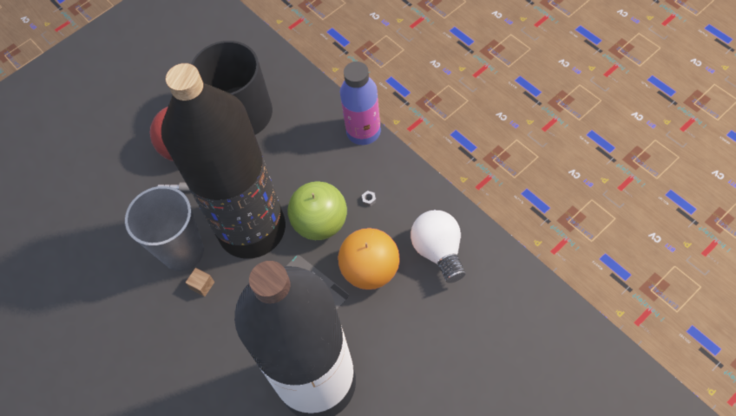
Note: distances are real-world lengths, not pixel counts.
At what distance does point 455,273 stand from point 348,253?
125mm

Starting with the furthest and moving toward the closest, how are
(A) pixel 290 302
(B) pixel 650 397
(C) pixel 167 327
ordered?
(C) pixel 167 327
(B) pixel 650 397
(A) pixel 290 302

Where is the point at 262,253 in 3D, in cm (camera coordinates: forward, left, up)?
(93.9, 13.1, -5.6)

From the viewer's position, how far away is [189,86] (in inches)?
26.89

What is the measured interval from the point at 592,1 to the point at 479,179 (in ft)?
2.175

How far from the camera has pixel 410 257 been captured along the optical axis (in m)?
0.930

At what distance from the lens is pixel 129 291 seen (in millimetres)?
933

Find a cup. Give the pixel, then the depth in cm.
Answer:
[163,223], 93.2 cm

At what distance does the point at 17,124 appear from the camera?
1.063m

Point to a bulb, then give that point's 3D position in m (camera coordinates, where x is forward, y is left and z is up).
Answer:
(439, 243), at (0.881, -0.083, -0.041)

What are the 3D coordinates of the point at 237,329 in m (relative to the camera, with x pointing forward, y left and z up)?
(0.654, 0.113, -0.105)

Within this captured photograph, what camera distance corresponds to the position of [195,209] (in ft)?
3.219

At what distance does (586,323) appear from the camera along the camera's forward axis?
2.877ft

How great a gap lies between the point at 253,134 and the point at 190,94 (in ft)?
0.338

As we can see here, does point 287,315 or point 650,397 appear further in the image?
point 650,397

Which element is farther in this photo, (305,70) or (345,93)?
(305,70)

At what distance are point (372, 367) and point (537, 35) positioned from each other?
1.448m

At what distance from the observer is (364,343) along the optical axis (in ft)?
2.898

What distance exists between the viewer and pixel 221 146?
2.409 ft
